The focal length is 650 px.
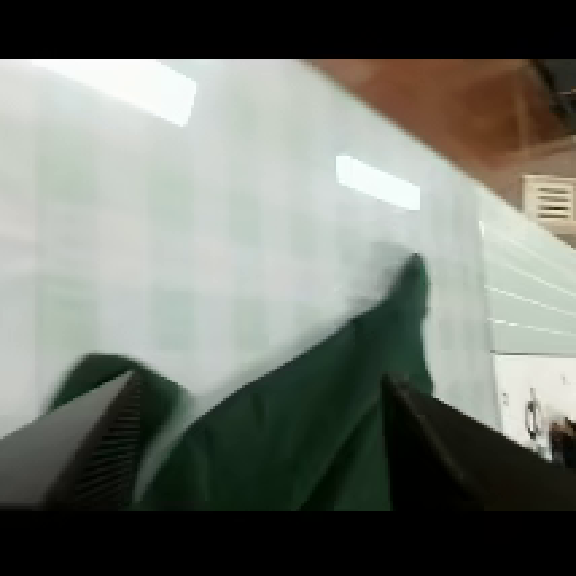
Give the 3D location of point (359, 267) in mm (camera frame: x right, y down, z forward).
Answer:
(65, -18, 589)

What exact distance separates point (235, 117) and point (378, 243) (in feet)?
0.731

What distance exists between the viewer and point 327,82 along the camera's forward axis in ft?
1.903

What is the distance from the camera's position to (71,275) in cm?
33.0

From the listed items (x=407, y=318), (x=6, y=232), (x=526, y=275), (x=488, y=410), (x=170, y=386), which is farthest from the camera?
(x=526, y=275)

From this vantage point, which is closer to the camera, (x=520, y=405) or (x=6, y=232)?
(x=6, y=232)

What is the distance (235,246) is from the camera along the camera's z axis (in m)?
0.443

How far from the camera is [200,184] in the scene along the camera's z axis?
1.379 ft

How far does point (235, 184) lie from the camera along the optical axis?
1.479 ft

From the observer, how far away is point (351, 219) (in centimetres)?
58.7

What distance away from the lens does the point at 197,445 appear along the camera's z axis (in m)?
0.386

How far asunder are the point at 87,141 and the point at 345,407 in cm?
29.4

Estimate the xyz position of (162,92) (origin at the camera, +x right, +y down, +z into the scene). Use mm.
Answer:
(-77, -121, 400)

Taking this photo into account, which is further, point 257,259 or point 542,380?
point 542,380

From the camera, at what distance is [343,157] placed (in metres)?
0.588

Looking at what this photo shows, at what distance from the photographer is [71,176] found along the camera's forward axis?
336 millimetres

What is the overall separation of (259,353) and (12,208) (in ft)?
0.668

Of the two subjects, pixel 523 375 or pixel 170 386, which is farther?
pixel 523 375

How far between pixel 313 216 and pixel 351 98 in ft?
0.500

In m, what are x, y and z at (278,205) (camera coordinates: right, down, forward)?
(-0.007, -0.062, 0.493)

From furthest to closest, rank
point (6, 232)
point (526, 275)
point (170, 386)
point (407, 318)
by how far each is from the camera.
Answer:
point (526, 275) > point (407, 318) > point (170, 386) > point (6, 232)

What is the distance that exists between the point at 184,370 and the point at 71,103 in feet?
0.540

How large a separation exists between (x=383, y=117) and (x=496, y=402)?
1.364 ft
